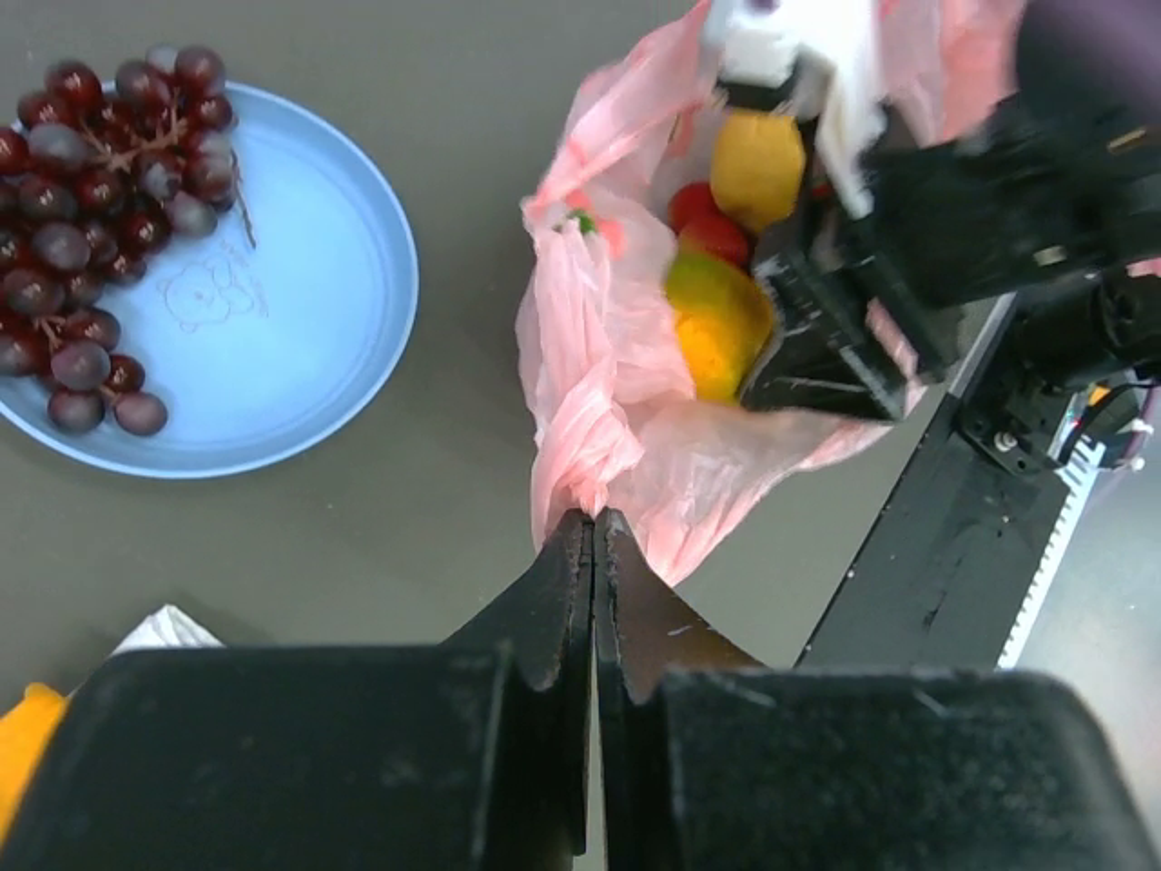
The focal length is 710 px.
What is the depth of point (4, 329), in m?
0.289
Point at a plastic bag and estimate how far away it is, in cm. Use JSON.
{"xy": [594, 430], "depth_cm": 12.9}
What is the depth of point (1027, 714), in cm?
3.3
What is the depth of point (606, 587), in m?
0.104
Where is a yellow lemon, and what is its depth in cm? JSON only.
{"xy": [722, 318], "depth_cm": 32.7}
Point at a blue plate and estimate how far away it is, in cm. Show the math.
Position in the image: (267, 343)
Edge pixels: (121, 472), (365, 158)
Size in pixels = √((365 − 121)² + (472 − 158)²) = 398 px
Actual size ≈ 19.0 cm
Depth = focal length × actual size / size in pixels = 710 × 19.0 / 398 = 33.9 cm
